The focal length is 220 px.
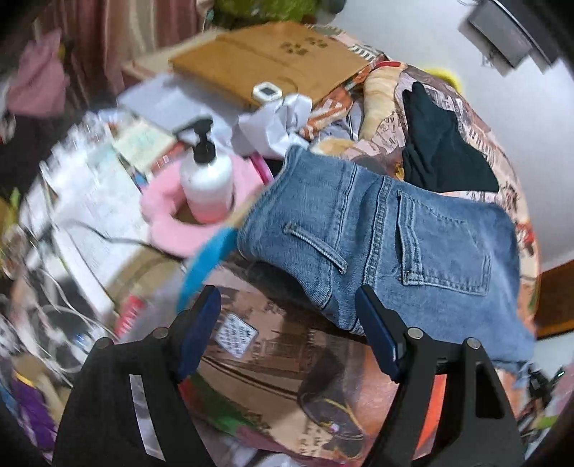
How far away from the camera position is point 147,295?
27.5 cm

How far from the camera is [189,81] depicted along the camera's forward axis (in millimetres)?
391

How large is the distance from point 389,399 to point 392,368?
0.088 metres

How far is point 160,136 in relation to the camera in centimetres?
35.3

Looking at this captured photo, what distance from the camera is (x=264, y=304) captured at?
16.4cm

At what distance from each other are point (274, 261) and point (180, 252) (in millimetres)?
208

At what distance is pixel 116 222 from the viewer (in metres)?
0.291

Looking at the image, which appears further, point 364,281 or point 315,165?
point 315,165

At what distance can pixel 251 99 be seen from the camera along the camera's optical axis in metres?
0.320

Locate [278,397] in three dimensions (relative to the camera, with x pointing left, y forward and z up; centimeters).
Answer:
(0.6, 12.0, -11.3)

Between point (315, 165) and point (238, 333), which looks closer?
point (238, 333)

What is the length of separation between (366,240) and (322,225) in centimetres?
3.8

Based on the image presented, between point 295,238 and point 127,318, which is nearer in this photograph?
point 295,238

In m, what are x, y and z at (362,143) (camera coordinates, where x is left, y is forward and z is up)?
(-0.113, 0.301, 0.132)

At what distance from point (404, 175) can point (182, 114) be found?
45.0 centimetres

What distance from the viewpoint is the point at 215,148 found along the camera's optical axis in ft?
0.801

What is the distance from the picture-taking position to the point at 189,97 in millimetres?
381

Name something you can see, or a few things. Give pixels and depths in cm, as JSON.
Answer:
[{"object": "pink plush", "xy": [169, 219], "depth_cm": 29.5}, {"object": "black garment", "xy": [441, 151], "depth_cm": 38.0}, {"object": "printed bed cover", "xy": [287, 363], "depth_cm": 13.2}, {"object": "white pump bottle", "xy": [206, 186], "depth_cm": 24.4}, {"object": "wooden lap desk", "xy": [273, 61], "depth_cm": 37.9}]
